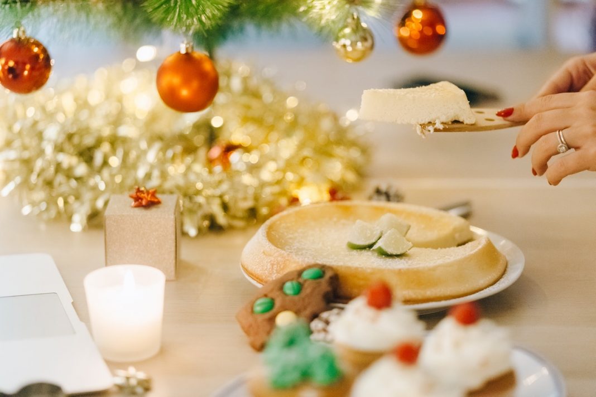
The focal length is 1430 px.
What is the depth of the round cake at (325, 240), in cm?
129.8
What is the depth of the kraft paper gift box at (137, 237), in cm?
133.7
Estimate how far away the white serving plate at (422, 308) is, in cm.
128.9
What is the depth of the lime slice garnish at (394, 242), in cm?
128.6
